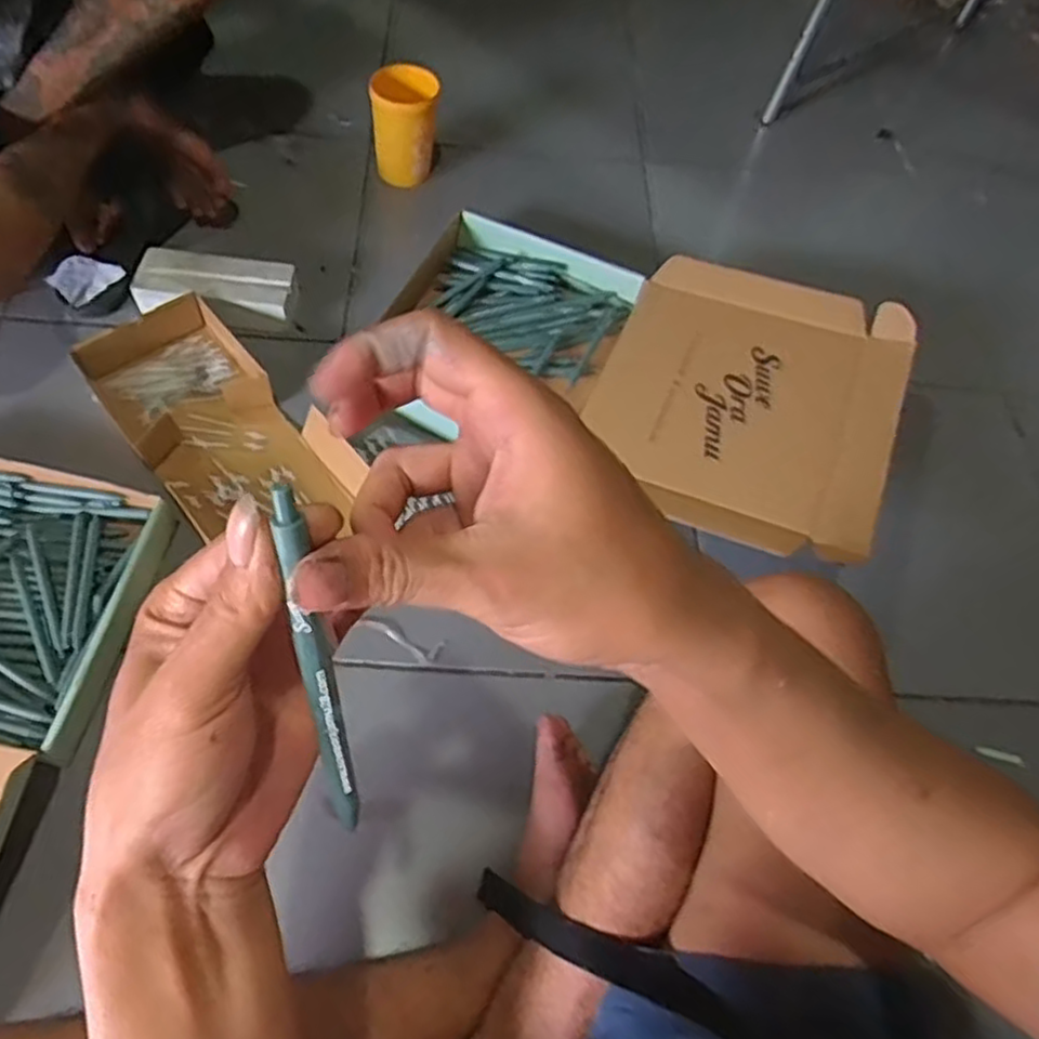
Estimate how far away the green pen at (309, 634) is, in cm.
23.7
